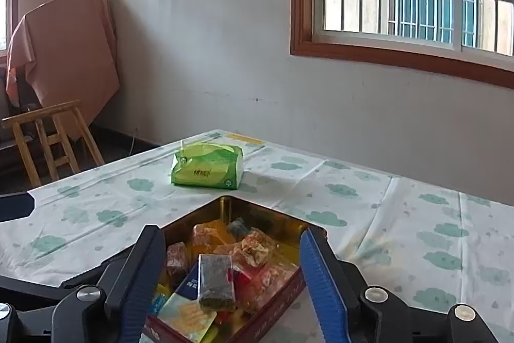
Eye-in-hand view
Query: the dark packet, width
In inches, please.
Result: 1.4 inches, roughly.
